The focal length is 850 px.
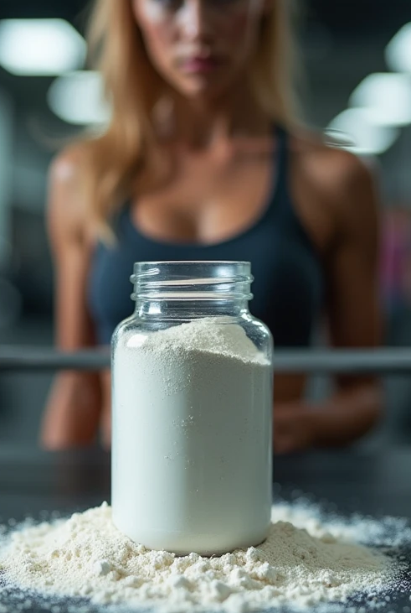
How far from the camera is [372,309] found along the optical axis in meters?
1.28

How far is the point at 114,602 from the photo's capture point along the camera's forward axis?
52 centimetres

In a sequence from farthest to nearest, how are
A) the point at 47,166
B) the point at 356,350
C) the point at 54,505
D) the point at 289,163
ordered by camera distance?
1. the point at 47,166
2. the point at 289,163
3. the point at 356,350
4. the point at 54,505

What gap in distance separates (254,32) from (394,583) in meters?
0.84

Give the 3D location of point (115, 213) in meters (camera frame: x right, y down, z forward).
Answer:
(-0.13, -0.13, 1.21)

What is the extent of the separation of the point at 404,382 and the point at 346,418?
1.25 metres

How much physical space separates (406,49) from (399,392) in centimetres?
331

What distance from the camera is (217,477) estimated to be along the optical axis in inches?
22.7

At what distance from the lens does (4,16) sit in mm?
4306

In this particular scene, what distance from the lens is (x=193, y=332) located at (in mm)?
583

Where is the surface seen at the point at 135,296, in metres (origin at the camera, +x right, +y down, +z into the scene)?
(-0.05, -0.01, 0.63)

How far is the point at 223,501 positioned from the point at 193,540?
0.03m

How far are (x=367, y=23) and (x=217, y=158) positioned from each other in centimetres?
374

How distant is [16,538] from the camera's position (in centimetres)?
67

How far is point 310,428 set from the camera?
115 centimetres

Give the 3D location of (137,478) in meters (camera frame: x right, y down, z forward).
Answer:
(-0.05, 0.12, 0.59)

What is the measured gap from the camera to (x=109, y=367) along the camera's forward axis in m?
0.98

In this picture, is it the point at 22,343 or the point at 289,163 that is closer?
the point at 289,163

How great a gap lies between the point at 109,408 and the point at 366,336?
39cm

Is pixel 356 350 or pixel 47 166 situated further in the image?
pixel 47 166

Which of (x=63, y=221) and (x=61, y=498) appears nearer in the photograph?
(x=61, y=498)

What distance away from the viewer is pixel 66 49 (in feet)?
16.3

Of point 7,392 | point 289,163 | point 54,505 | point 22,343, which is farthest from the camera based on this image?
point 22,343
